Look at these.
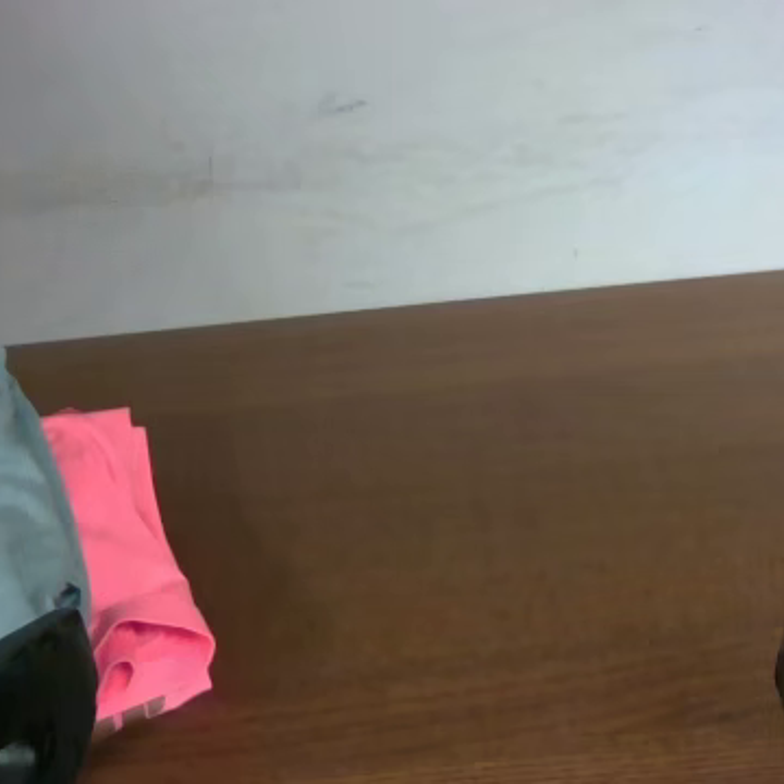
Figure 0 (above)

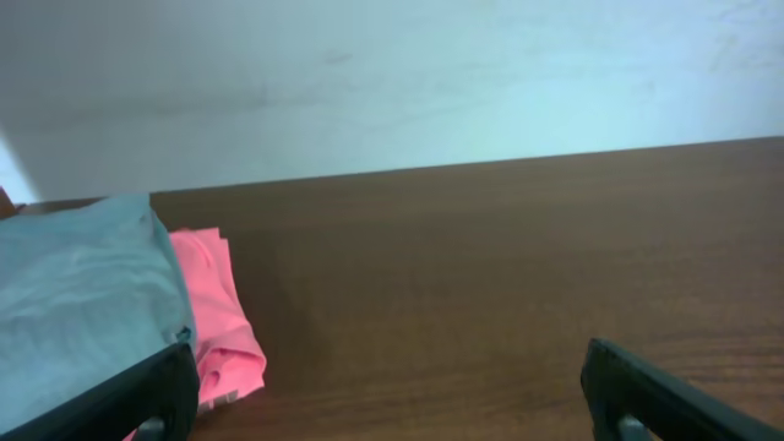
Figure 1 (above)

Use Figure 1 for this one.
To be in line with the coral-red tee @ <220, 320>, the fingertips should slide 13 centimetres to the left.
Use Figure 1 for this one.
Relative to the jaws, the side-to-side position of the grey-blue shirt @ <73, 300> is 20 centimetres to the left.
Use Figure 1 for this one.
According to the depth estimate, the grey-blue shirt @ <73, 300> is 24 centimetres from the camera.
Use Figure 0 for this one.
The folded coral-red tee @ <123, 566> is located 25 centimetres from the end effector's fingertips.
